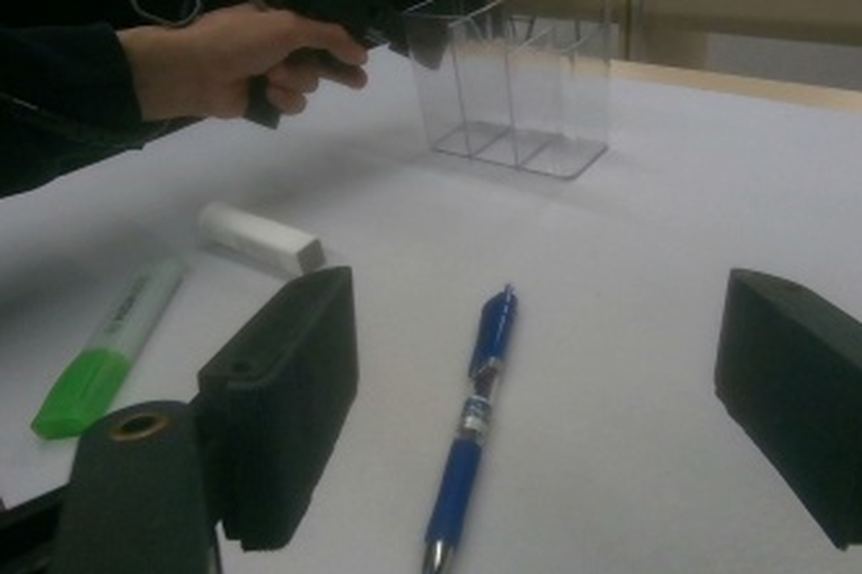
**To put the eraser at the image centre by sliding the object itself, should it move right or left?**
right

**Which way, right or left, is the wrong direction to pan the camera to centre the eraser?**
right

